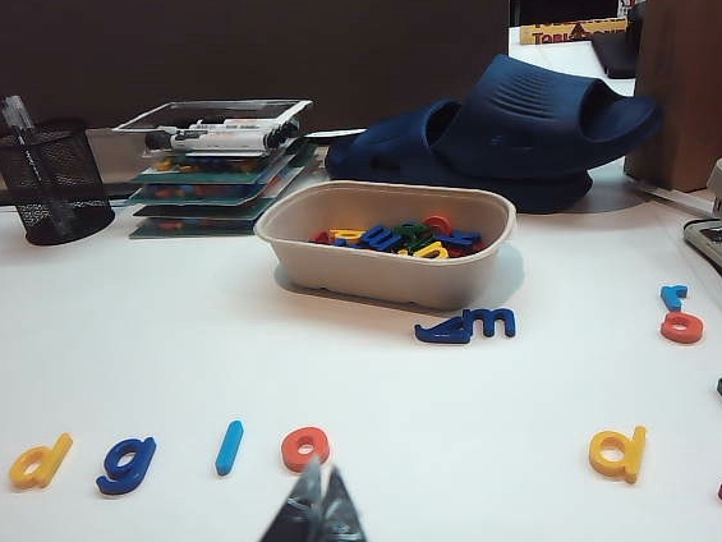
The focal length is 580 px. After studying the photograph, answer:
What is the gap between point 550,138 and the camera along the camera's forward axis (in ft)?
1.543

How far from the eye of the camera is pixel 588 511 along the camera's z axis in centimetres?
25.7

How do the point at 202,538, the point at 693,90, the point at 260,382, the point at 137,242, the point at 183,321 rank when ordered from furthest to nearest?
the point at 137,242, the point at 693,90, the point at 183,321, the point at 260,382, the point at 202,538

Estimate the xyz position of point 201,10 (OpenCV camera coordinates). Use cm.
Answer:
(-17.9, -29.3, 65.4)

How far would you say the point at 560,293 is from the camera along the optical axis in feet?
1.315

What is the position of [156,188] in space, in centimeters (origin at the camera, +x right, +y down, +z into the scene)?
(-19.8, -8.0, 56.9)

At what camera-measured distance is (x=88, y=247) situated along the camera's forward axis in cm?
55.3

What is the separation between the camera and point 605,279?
1.345 ft

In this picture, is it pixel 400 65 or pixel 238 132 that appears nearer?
pixel 238 132

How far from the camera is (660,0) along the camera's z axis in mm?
467

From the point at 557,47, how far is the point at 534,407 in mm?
955

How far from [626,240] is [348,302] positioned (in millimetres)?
225

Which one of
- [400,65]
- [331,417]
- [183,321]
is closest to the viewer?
[331,417]

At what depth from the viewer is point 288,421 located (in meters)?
0.327

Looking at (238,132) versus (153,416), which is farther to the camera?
(238,132)

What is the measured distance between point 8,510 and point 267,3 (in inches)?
21.46

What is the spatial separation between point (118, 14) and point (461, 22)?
1.277 feet

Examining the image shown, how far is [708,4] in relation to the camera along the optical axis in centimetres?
43.2

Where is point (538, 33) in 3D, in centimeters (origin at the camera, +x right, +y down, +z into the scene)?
(35.9, -48.0, 116.0)

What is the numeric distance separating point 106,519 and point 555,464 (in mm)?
216

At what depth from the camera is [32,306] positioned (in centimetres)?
47.2

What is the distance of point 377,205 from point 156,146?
25.4 centimetres

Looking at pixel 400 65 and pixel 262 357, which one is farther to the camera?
pixel 400 65
